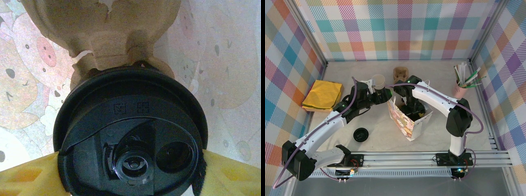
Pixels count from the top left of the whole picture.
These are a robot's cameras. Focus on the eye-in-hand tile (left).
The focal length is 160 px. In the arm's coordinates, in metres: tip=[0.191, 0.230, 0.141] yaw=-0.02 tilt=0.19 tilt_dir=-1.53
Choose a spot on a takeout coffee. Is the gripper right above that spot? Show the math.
Takeout coffee: at (130, 135)
Spot straight below the gripper: (131, 159)
Offset right in the image: about 0.000 m
Offset up in the image: about 0.025 m
Image right, in the arm's axes = (cos(yaw), sin(yaw)) = (cos(-0.02), sin(-0.02)) = (1.000, -0.020)
Image up, in the arm's axes = (-sin(yaw), cos(yaw)) = (0.020, 1.000)
Move = offset right * image right + offset up * image up = 0.000 * (1.000, -0.020) + 0.025 * (0.020, 1.000) = (0.001, 0.025) m
Goal = tip + move = (0.191, 0.230) + (0.001, 0.025) = (0.192, 0.255) m
Length of the move = sqrt(0.001^2 + 0.025^2) = 0.025 m
Lined up (within 0.02 m)? 0.025 >= 0.02, so no
